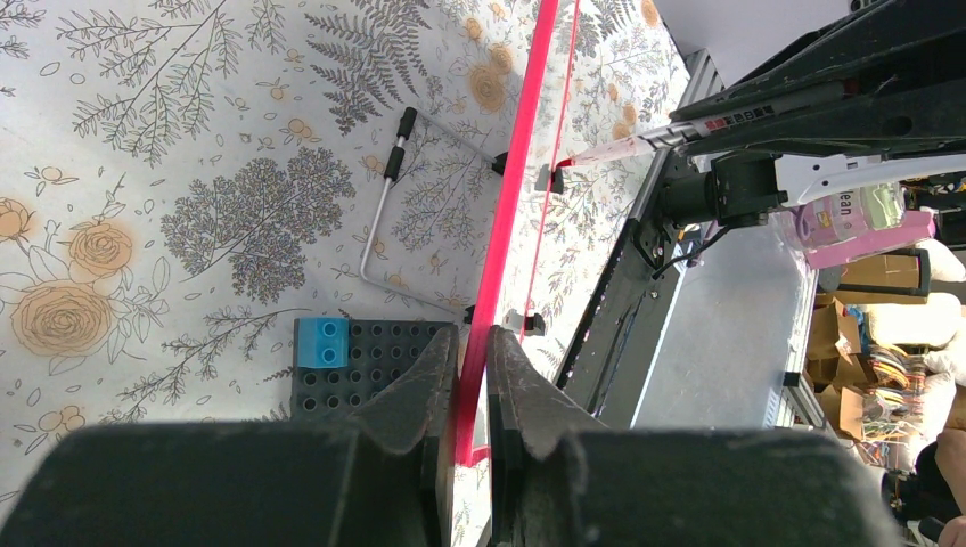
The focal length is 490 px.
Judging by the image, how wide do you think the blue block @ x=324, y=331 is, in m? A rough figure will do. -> 0.03 m, roughly.
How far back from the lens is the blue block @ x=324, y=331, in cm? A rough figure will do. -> The blue block @ x=324, y=331 sits about 31 cm away.
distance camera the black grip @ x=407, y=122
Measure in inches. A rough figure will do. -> 16 in.
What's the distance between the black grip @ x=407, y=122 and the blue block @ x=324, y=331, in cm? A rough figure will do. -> The distance is about 18 cm.
